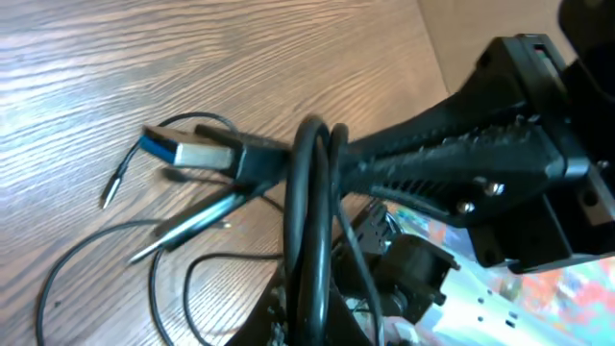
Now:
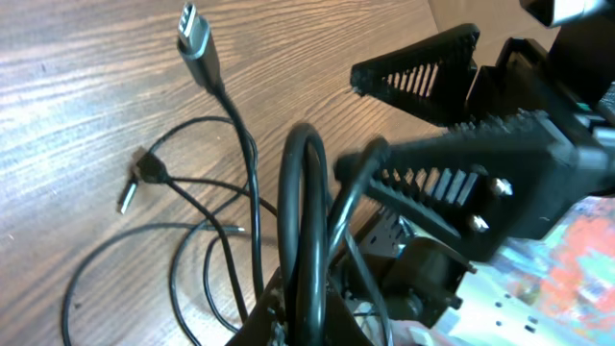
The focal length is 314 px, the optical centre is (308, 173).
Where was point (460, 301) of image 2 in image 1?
[444, 297]
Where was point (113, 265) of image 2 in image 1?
[95, 262]
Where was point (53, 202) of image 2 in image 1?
[31, 197]
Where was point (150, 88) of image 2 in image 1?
[134, 82]
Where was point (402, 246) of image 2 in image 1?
[388, 243]
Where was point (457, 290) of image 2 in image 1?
[441, 287]
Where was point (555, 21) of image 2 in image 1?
moved
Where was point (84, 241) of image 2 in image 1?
[64, 238]
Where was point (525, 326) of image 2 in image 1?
[505, 321]
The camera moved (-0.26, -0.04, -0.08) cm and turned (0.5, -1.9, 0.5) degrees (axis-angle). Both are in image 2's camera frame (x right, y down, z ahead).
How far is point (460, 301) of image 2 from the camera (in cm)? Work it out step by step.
In image 1: (444, 297)
Lens distortion: small
Without the rotation = (444, 297) rotated by (-0.5, 1.9, -0.5) degrees = (458, 301)
Disparity in x = 458 - 460 = -2 px, too small to triangulate
Depth by eye ≈ 30.0 cm
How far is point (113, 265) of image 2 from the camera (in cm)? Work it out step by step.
In image 1: (95, 262)
Lens distortion: small
Without the rotation = (95, 262) rotated by (-0.5, 1.9, -0.5) degrees = (110, 265)
Disparity in x = 110 - 113 = -3 px, too small to triangulate
Depth by eye ≈ 28.3 cm
